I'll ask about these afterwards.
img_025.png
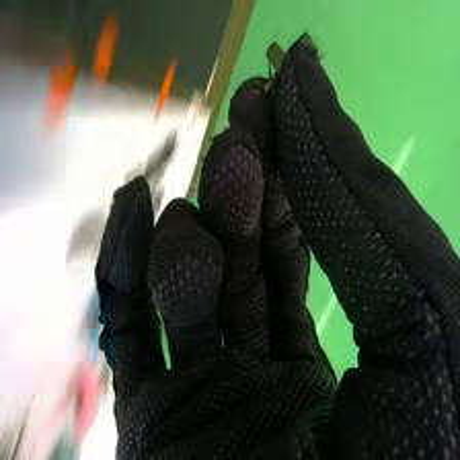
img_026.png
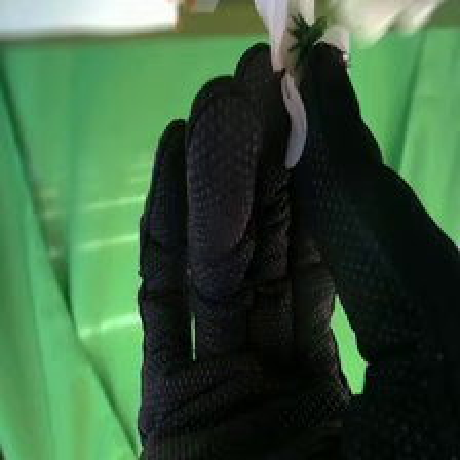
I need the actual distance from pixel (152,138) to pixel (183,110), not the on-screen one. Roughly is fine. 6 centimetres
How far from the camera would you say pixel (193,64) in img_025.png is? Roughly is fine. 25 centimetres
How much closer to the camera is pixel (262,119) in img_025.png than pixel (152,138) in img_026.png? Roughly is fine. 32 centimetres
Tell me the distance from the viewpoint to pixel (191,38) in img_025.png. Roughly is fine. 23 centimetres
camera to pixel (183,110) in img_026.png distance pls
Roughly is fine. 40 centimetres
